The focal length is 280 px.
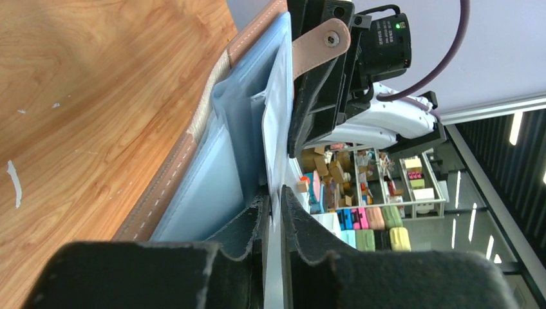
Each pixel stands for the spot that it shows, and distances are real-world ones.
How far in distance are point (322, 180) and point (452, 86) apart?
12.682 feet

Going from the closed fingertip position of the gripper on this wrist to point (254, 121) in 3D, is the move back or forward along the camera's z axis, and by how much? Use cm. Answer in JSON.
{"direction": "back", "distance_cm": 3.5}

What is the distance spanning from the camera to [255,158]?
125 millimetres

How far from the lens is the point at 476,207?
4159 mm

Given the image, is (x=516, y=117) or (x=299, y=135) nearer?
(x=299, y=135)

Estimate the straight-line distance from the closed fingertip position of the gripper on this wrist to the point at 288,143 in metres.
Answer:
0.036

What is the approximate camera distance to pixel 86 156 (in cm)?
24.9

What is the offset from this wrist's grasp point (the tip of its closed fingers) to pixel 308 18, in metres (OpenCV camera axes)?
(0.025, -0.122, 0.061)

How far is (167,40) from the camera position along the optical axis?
38.8cm

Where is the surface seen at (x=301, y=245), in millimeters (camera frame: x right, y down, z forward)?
(6, 23, 72)

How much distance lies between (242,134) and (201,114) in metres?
0.020

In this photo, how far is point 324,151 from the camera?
4.627 m

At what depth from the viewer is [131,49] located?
1.050 feet

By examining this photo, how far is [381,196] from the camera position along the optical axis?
4.427m

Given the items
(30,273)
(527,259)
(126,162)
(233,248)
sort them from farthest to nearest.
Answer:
(527,259), (126,162), (30,273), (233,248)

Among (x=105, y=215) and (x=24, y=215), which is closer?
(x=24, y=215)

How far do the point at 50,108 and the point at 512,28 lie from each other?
824 millimetres

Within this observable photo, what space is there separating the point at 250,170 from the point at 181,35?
377mm

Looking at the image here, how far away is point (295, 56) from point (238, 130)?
0.300 ft

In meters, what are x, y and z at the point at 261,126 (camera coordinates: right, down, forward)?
(-0.007, -0.013, 0.116)

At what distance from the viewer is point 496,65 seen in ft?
2.136

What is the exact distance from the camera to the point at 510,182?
3.856 metres

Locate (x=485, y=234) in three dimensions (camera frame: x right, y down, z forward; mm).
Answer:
(3004, 1120, 3978)

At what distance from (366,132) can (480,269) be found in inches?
18.51

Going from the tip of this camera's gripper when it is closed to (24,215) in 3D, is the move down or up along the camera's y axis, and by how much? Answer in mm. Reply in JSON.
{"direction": "down", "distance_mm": 24}

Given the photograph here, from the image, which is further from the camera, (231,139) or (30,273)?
(30,273)

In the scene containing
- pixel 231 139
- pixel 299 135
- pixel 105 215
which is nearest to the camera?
pixel 231 139
